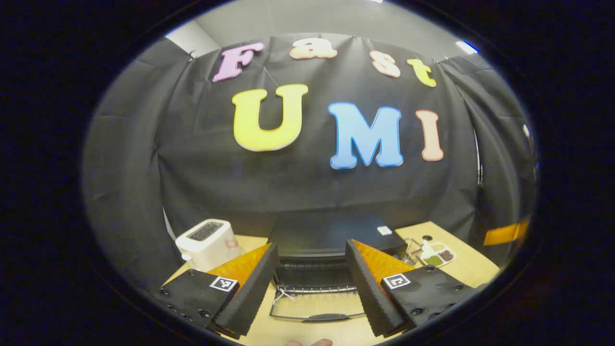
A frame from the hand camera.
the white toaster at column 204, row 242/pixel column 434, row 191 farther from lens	pixel column 434, row 191
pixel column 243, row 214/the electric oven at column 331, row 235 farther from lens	pixel column 243, row 214
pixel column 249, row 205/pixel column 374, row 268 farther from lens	pixel column 249, row 205
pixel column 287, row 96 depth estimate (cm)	55.5
